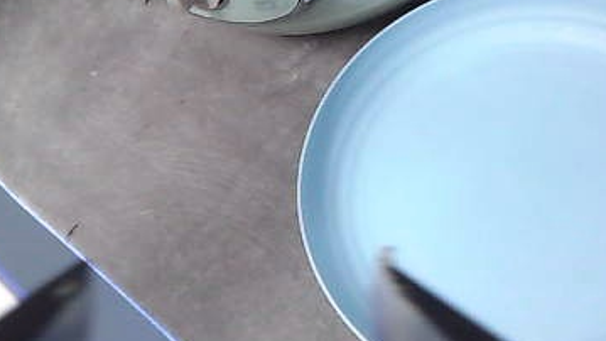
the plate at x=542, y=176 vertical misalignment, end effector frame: down: 71 millimetres
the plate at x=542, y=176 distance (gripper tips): 254 millimetres
